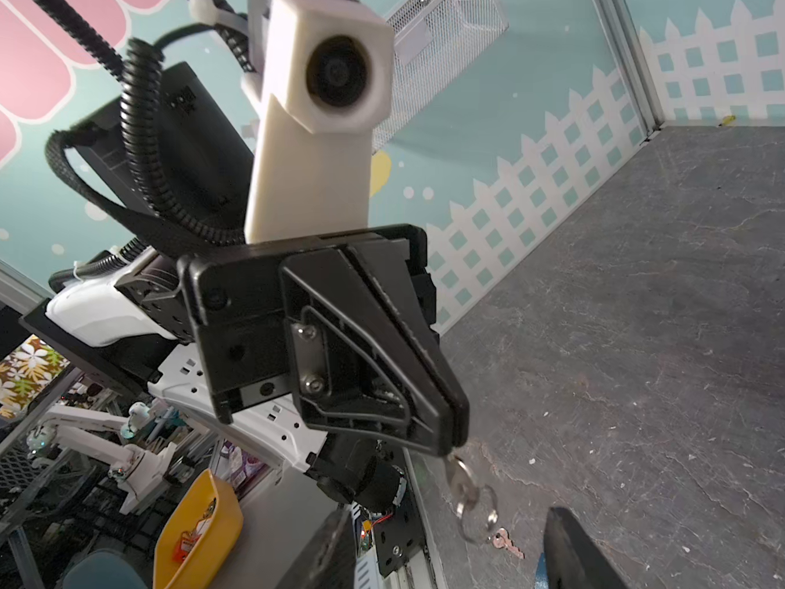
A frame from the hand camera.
The TCP, moving up or down in the tool frame to center on the small silver key at [500, 541], needs to go 12 in down.
From the hand's current position, the small silver key at [500, 541] is to the right.
Along the tool axis, the small silver key at [500, 541] sits beyond the tool tip by 8 in.
